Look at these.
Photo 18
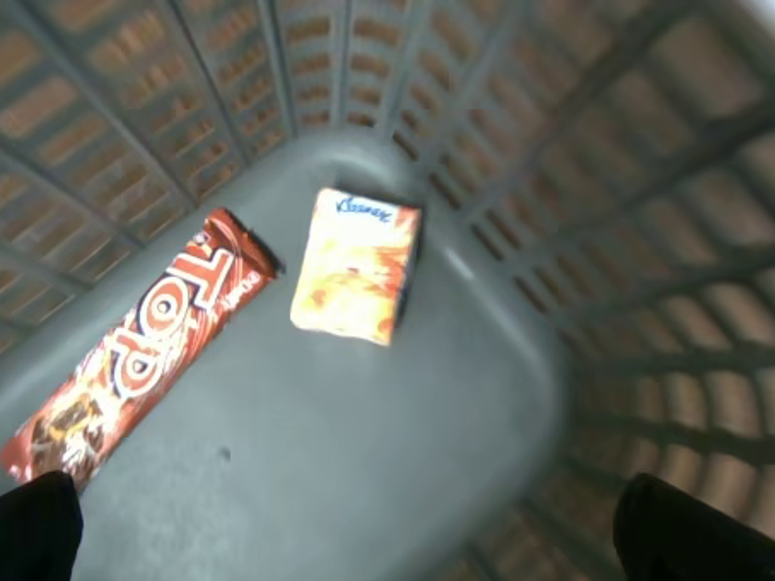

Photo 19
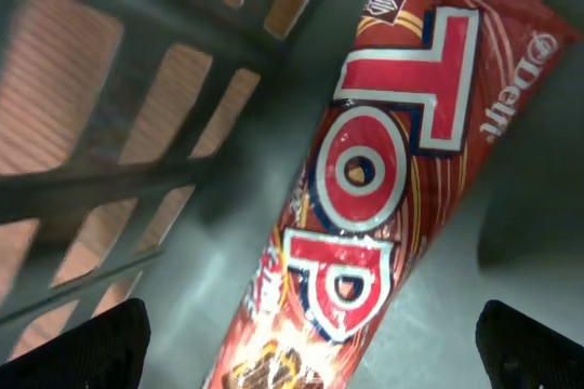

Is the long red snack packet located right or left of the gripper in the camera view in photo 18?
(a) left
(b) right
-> (a)
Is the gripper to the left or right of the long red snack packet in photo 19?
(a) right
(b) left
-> (b)
